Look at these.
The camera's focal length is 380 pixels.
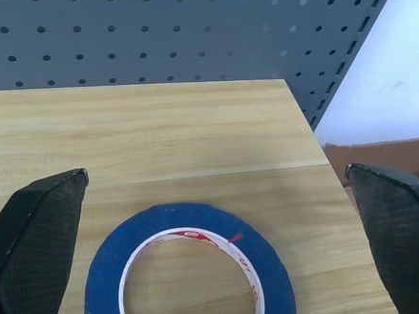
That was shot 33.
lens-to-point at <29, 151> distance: 25 cm
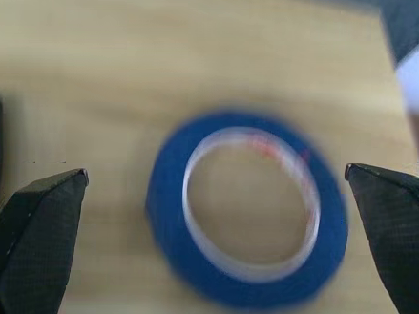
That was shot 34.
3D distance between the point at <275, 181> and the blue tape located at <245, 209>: 3 cm
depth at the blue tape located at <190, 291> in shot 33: 21 cm
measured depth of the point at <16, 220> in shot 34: 7 cm
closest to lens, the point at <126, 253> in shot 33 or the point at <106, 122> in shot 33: the point at <126, 253> in shot 33
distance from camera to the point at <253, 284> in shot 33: 22 cm
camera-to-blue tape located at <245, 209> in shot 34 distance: 21 cm
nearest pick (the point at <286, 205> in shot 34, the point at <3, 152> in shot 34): the point at <3, 152> in shot 34
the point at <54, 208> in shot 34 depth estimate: 8 cm
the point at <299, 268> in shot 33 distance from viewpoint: 24 cm
